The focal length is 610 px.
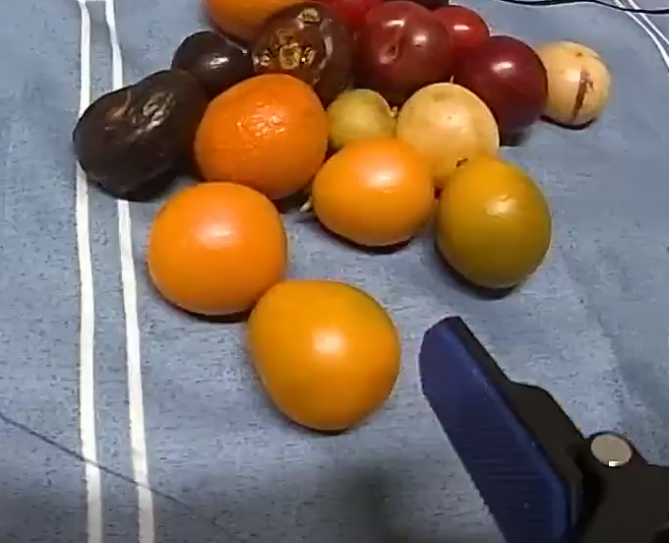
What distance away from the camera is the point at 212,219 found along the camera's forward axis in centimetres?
15.6

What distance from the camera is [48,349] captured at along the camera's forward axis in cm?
15.7

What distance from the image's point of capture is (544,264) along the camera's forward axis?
208mm

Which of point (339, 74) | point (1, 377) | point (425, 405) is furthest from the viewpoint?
point (339, 74)

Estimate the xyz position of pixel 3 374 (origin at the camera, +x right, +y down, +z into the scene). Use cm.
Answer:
(-9.0, 3.2, 15.0)

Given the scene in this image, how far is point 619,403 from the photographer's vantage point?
0.604ft

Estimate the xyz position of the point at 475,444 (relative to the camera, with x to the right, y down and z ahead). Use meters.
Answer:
(0.026, 0.031, 0.102)

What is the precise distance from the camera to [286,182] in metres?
0.183

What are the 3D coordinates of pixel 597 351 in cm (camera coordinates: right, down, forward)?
(9.1, 3.0, 19.3)

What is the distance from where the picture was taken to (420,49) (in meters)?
0.214

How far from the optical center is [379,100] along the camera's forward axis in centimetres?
20.6

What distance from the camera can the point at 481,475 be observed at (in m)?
0.099

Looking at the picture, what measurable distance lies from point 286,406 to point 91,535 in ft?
0.197

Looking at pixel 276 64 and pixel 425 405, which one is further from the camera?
pixel 276 64

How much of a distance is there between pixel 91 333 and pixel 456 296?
113mm

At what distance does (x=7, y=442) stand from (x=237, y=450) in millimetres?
62

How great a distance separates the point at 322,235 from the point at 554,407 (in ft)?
0.381

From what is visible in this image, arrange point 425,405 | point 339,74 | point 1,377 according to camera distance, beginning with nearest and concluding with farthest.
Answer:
point 1,377, point 425,405, point 339,74

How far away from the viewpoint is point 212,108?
17.9 centimetres

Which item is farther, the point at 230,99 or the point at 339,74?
the point at 339,74

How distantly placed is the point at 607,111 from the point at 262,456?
0.716 feet

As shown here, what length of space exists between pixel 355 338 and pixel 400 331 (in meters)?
0.040

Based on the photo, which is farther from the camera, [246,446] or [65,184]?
[65,184]
